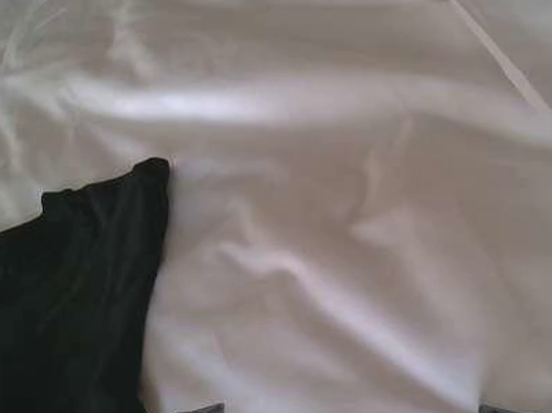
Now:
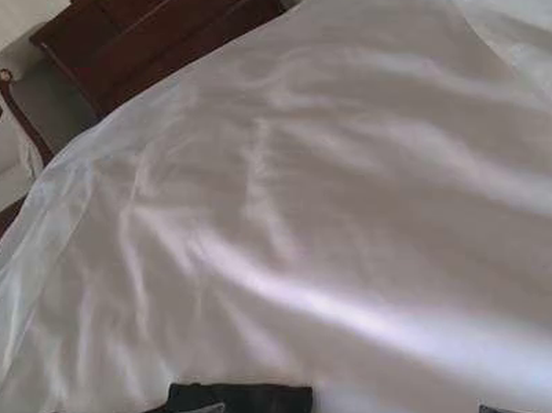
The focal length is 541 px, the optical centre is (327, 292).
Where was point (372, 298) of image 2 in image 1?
[219, 83]
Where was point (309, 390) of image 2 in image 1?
[164, 161]
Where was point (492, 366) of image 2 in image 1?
[311, 105]
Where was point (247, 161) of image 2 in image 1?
[113, 18]
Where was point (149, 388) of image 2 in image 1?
[23, 207]
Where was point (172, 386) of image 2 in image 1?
[44, 194]
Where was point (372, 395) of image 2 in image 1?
[219, 156]
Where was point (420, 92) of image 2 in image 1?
out of view
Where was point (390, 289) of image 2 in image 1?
[233, 73]
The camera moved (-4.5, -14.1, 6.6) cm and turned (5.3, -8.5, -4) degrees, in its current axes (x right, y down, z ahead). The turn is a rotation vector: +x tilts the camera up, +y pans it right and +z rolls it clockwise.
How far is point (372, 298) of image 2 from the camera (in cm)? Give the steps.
Same point in image 1: (219, 83)
Lens distortion: small
With the camera's turn undone = (219, 83) rotated by (-5.3, 8.5, 4) degrees = (315, 138)
Disparity in y = 138 - 298 = -160 px
Pixels from centre = 138 - 292 = -154 px
Depth = (focal length * move down - pixels from centre * move ahead) / disparity = (541 * (-14.1) - (-154) * 6.6) / (-160) = (-7628.1 - (-1016.4)) / (-160) = -6611.7 / (-160) = 41.3 cm
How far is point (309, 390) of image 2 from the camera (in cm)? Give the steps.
Same point in image 1: (164, 161)
Lens distortion: small
With the camera's turn undone = (164, 161) rotated by (-5.3, 8.5, 4) degrees = (258, 208)
Disparity in y = 208 - 390 = -182 px
Pixels from centre = 208 - 292 = -84 px
Depth = (focal length * move down - pixels from centre * move ahead) / disparity = (541 * (-14.1) - (-84) * 6.6) / (-182) = (-7628.1 - (-554.4)) / (-182) = -7073.7 / (-182) = 38.9 cm
